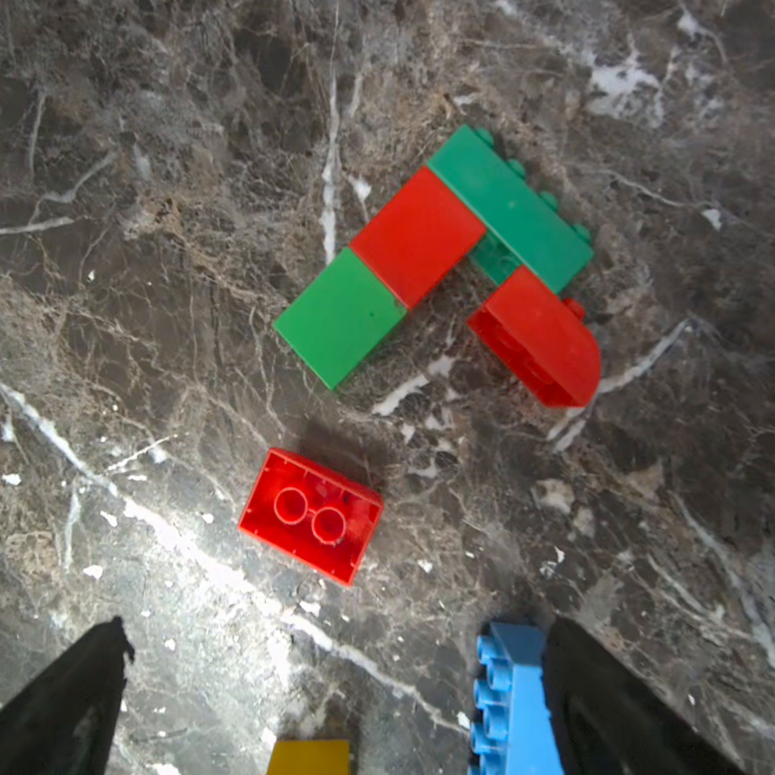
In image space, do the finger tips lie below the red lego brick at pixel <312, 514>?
yes
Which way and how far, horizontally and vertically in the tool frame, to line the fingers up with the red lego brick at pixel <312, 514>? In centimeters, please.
0.6 cm left; 3.2 cm down
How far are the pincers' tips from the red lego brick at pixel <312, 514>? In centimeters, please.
8.1 cm
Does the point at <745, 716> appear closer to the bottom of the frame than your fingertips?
yes
